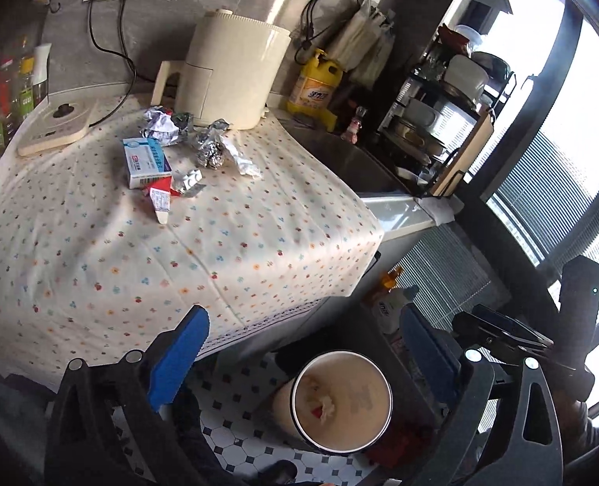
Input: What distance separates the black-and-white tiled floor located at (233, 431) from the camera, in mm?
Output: The camera is 777 mm from the black-and-white tiled floor located at (233, 431).
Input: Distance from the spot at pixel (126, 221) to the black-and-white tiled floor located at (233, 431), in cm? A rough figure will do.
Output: 101 cm or so.
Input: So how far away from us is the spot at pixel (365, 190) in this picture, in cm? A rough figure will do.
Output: Somewhere near 74 cm.
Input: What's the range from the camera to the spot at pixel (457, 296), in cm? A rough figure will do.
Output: Around 80 cm.
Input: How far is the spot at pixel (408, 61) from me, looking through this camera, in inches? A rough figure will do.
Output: The depth is 24 in.
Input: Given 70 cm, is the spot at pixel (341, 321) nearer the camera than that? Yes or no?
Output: No
